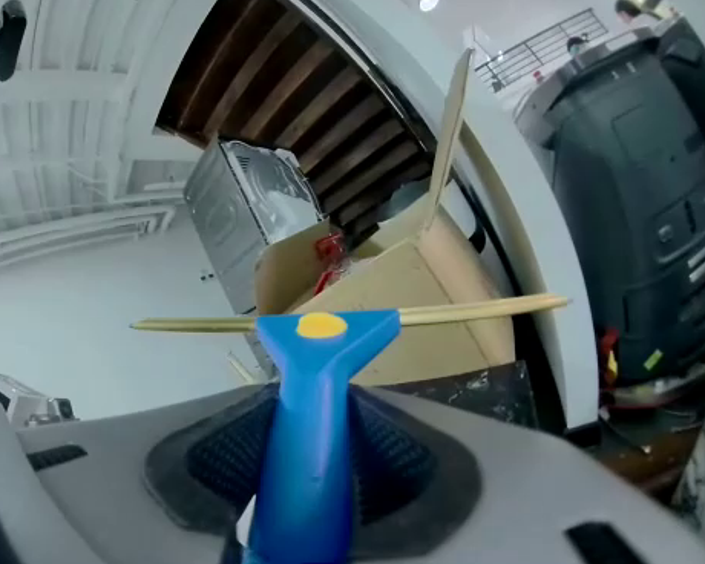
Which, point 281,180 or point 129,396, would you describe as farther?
point 129,396

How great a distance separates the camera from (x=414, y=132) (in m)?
1.772

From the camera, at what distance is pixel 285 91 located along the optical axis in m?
1.269

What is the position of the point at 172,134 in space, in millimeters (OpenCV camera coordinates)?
(-1334, -1150, 1233)

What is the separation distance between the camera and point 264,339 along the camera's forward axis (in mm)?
121

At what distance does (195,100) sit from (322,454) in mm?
1984

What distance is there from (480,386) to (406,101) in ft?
8.216

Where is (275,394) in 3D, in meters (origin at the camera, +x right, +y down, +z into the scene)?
(-0.034, 0.053, 0.097)

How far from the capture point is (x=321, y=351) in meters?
0.109

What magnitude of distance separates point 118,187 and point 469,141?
7.917ft

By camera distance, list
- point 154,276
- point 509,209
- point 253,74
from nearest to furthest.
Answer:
point 509,209 < point 253,74 < point 154,276

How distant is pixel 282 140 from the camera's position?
5.476 ft

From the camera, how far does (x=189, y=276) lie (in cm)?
223.9

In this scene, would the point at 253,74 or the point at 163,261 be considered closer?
the point at 253,74

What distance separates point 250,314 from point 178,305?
163.8 cm

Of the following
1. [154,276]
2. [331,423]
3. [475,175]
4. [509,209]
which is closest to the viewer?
[331,423]

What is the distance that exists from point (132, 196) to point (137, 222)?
1.318 feet

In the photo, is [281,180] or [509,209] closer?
[509,209]

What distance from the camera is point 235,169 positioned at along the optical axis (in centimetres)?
88.5

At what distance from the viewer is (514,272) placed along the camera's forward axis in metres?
1.224

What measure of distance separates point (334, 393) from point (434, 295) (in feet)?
1.012

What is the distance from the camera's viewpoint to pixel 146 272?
6.021 ft

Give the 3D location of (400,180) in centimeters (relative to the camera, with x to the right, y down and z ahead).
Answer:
(51.5, -103.1, 225.6)
